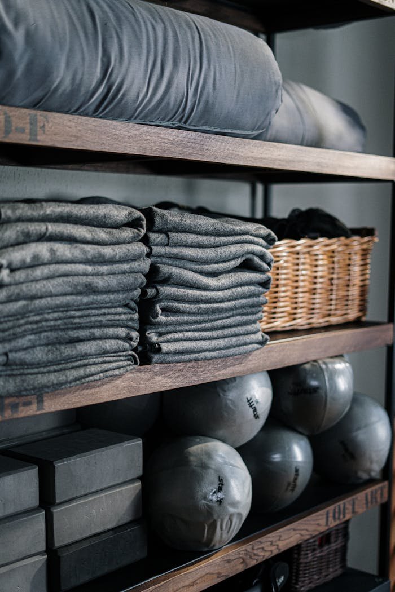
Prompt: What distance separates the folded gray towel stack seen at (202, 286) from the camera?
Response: 6.9 feet

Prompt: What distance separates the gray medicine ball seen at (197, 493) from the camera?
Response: 7.1 feet

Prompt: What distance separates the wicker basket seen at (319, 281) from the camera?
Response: 8.3 feet

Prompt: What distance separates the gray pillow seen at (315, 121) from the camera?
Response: 8.1 feet

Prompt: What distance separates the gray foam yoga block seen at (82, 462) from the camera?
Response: 6.8 feet

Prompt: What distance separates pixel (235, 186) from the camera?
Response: 9.7 feet

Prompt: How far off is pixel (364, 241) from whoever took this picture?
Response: 8.8 feet

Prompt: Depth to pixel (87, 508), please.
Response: 6.8 feet

